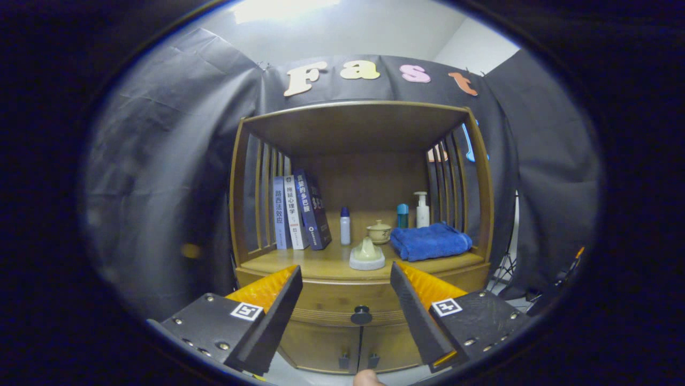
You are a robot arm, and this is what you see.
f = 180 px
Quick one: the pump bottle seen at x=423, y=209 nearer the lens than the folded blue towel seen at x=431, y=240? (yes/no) no
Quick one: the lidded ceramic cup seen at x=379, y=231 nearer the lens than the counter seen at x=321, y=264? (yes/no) no
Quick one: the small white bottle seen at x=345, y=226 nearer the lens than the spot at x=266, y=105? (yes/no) yes
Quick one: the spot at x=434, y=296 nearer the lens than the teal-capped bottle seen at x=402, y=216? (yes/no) yes
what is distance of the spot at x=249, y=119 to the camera It's about 314 millimetres away.
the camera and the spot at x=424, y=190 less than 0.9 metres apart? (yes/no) yes
